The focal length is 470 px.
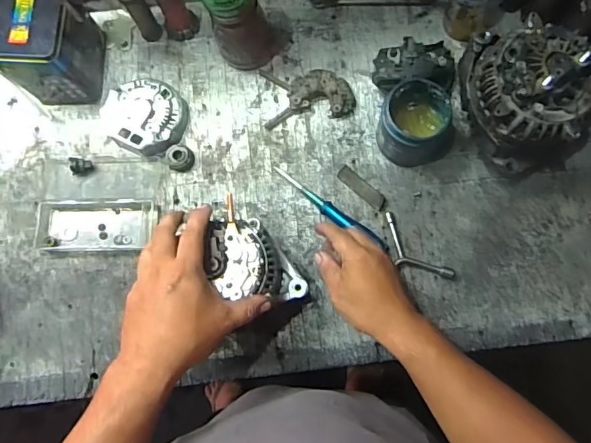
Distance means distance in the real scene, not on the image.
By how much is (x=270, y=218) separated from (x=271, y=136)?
5.02 inches

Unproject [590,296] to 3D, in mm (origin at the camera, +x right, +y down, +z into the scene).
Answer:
(419, 107, 642)

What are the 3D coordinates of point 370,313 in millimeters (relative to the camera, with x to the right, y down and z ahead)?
(83, 101, 515)

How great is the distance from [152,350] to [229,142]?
1.202 feet

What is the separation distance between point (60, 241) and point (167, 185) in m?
0.168

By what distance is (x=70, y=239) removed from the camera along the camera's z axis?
2.310 feet

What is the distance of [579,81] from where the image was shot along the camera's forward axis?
1.766 ft

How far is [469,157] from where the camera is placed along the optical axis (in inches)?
27.32

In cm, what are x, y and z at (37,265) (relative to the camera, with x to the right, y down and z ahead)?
(-36.2, 6.1, 70.1)

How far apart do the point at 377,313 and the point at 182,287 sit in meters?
0.206

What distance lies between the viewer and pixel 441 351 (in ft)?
1.593

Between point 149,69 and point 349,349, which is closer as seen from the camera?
point 349,349

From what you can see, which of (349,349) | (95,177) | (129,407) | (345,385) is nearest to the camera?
(129,407)

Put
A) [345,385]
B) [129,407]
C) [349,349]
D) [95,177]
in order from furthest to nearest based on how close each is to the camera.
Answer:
[345,385] → [95,177] → [349,349] → [129,407]

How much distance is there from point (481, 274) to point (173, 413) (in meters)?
1.148

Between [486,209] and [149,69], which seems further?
[149,69]

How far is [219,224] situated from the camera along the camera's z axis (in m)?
0.548

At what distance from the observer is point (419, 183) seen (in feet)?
2.271

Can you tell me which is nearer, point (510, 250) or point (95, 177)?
point (510, 250)

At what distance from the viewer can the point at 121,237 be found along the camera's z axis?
0.701m

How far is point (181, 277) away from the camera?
475 millimetres

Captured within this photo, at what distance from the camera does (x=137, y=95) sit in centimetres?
71.1

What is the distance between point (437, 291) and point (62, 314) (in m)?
0.521
